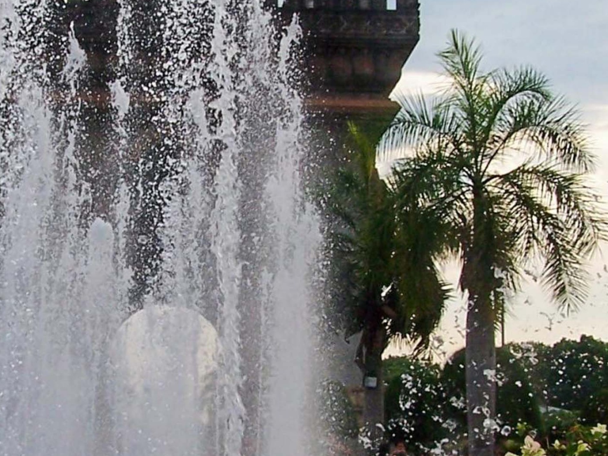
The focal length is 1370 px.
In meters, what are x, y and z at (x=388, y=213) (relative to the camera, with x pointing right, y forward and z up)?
(0.99, 16.27, 0.17)

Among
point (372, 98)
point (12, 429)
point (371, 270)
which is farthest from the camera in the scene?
point (372, 98)

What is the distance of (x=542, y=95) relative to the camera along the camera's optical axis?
1615 centimetres

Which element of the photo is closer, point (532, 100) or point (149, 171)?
point (532, 100)

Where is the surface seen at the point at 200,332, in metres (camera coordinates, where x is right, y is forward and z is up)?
(-1.14, 15.07, -1.15)

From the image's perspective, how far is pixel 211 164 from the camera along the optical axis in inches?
666

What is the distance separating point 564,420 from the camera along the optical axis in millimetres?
30979

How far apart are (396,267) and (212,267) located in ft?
11.2

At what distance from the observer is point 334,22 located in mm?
21327

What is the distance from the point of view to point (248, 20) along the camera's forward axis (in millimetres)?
17058

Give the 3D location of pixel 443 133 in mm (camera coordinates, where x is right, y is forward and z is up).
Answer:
(1630, 16227, 1106)

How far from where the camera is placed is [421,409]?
32.3 m

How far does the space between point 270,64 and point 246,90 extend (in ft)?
1.54

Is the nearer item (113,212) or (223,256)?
(223,256)

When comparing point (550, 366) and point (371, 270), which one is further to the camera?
point (550, 366)

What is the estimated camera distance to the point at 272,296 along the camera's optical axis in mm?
14968

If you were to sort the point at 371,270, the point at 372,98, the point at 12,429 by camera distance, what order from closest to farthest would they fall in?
the point at 12,429
the point at 371,270
the point at 372,98

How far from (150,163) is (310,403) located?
20.5ft

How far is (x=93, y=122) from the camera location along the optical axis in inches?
818

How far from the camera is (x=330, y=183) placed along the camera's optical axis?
19659 millimetres

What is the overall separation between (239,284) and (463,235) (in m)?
2.57

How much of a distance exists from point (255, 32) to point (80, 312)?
16.4ft

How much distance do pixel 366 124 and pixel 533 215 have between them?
218 inches
